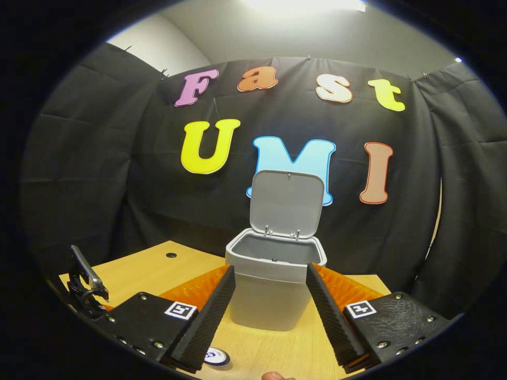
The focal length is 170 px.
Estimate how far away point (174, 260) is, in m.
0.612
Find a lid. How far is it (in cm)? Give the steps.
Pixel: (286, 201)
Edges: (251, 200), (322, 207)
Size in pixels = sqrt((322 - 251)**2 + (207 - 200)**2) = 71 px
Real size ~ 18.2 cm
Distance from the camera = focal length * real size / size in pixels = 170 * 18.2 / 71 = 43.6 cm
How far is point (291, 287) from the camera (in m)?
0.257
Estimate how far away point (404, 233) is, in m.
0.582
